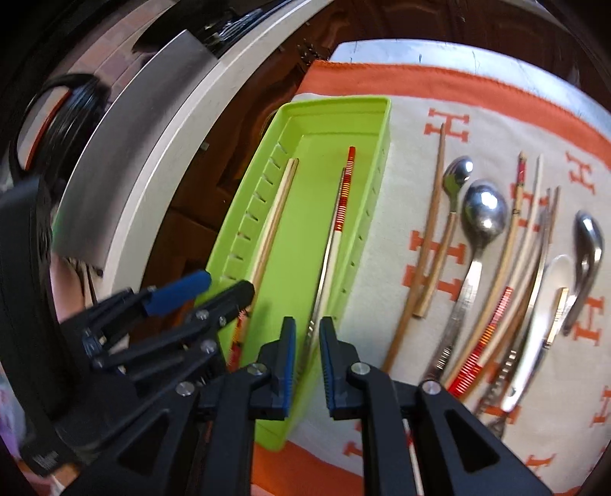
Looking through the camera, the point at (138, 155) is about 21.8 cm away.
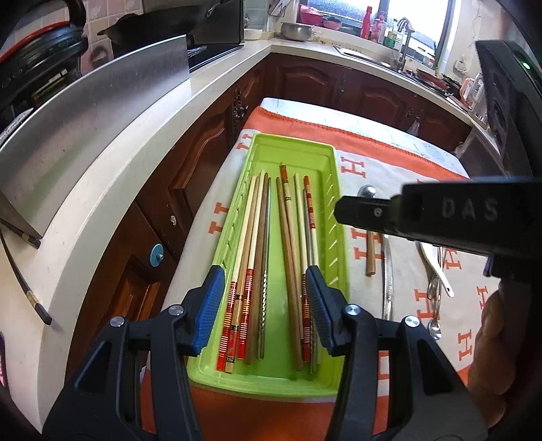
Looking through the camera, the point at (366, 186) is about 29.6 cm away.
